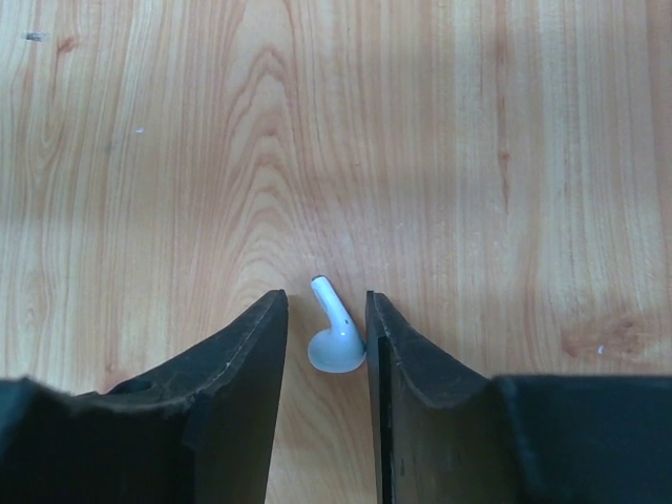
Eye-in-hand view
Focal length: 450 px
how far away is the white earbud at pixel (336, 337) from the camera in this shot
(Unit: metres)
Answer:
0.152 metres
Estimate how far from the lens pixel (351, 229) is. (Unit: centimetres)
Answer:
15.6 centimetres
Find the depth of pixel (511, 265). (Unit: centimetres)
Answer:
14.9 centimetres
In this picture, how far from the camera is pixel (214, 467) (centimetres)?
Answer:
7.3 centimetres
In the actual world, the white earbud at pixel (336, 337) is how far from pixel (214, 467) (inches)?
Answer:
3.2 inches
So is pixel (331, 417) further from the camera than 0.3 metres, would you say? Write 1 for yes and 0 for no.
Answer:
0
